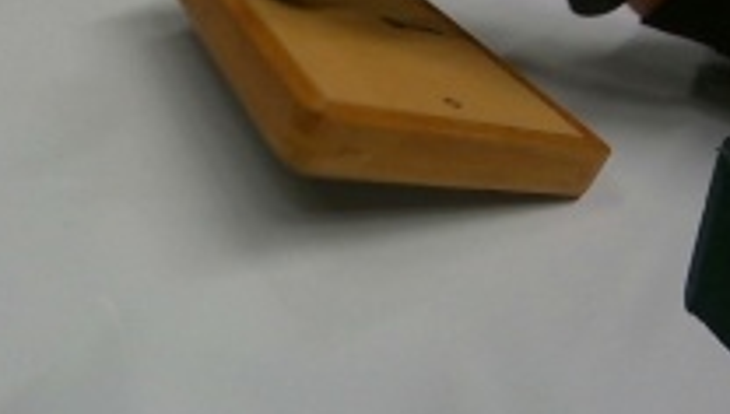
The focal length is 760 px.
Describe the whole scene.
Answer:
A brown wooden object with a rim and a flat, lighter panel lies on a pale grey surface, casting a soft shadow. Dark shapes are cut off at the top right, and a dark greenish object pokes in at the right edge. The image is somewhat blurry.
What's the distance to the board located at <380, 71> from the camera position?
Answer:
That's 24.3 centimetres.
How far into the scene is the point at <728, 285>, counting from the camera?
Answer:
It's 9.1 centimetres away.
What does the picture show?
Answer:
A brown wooden board-like object with a raised rim sits on a pale grey surface, with dark objects partly visible at the right edge.
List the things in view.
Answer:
A brown wooden board-like object, a pale surface, and a few dark, partly visible objects.
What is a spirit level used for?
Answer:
Checking if a surface is level
